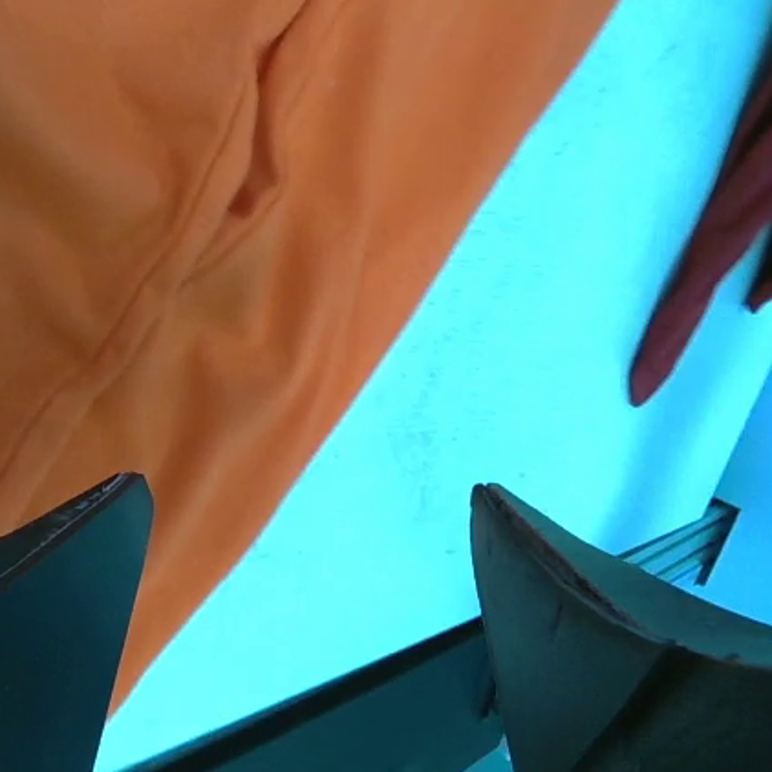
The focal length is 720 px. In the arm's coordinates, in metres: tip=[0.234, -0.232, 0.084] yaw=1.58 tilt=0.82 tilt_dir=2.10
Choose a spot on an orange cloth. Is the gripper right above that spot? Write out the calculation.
Orange cloth: pixel (92, 222)
Going straight down, the gripper lands at: (146, 385)
Error right in the picture ≈ -0.008 m
Error up in the picture ≈ 0.045 m
Picture right, in the arm's axes = (cos(yaw), sin(yaw)) = (cos(1.58), sin(1.58)) = (-0.009, 1.000)
Picture up, in the arm's axes = (-sin(yaw), cos(yaw)) = (-1.000, -0.009)
Move = error right * picture right + error up * picture up = -0.008 * (-0.009, 1.000) + 0.045 * (-1.000, -0.009) = (-0.045, -0.008) m
Target = tip + move = (0.234, -0.232) + (-0.045, -0.008) = (0.189, -0.240) m
Length of the move = sqrt((-0.045)^2 + (-0.008)^2) = 0.046 m
Lined up (within 0.02 m)? 0.046 >= 0.02, so no
